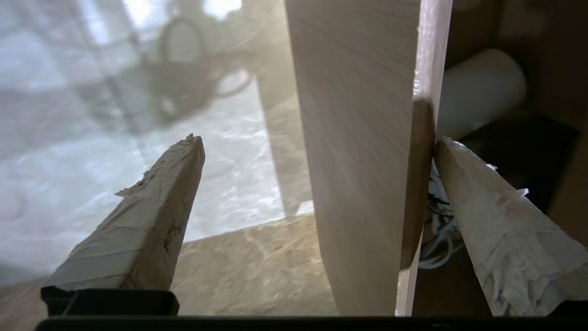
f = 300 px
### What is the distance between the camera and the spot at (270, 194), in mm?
679

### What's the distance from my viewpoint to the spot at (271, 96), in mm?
559

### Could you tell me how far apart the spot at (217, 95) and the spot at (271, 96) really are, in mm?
101

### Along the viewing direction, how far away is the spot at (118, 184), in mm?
614

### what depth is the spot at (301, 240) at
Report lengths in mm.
678

